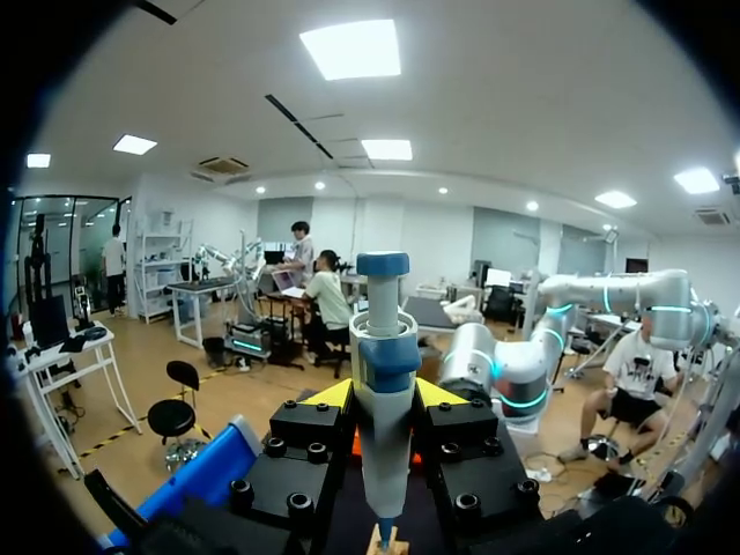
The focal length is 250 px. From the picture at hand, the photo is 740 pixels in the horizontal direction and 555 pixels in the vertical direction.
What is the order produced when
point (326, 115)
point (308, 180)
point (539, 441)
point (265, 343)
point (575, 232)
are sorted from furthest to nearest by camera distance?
point (575, 232) > point (308, 180) > point (265, 343) > point (326, 115) > point (539, 441)

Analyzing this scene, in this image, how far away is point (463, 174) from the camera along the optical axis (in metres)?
3.422

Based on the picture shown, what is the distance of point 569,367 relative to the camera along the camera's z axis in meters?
2.658

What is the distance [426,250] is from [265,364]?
3973mm

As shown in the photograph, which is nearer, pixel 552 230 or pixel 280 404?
pixel 280 404

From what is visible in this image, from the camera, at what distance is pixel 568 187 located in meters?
2.780

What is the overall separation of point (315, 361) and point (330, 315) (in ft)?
2.071

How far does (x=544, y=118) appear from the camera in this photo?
4.688ft

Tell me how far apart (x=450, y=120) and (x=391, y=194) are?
3103mm

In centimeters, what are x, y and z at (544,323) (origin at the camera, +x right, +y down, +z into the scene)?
(45.0, 9.6, 56.9)

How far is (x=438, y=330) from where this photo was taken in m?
1.758

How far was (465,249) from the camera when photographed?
16.849 ft

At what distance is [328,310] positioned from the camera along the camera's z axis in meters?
2.319

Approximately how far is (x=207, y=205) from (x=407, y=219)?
14.649 ft

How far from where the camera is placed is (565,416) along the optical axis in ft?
5.194

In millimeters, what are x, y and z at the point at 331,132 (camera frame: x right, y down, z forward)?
(-577, -1800, 2375)

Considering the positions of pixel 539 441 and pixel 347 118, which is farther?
pixel 347 118

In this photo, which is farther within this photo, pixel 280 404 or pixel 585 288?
pixel 280 404

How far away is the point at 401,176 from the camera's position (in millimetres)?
3616

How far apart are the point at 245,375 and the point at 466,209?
5101 millimetres

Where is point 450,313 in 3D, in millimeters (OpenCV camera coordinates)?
(606, 223, 2096)

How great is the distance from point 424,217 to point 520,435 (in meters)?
4.671

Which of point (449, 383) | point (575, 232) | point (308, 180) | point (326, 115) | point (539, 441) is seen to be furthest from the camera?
point (575, 232)
